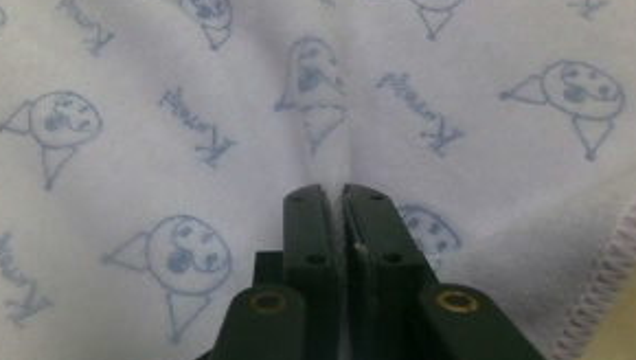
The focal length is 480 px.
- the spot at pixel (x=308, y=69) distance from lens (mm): 137
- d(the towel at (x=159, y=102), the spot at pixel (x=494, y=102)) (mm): 94
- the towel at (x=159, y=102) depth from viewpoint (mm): 142
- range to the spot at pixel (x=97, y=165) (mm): 126
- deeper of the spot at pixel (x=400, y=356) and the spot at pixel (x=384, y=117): spot at pixel (x=384, y=117)
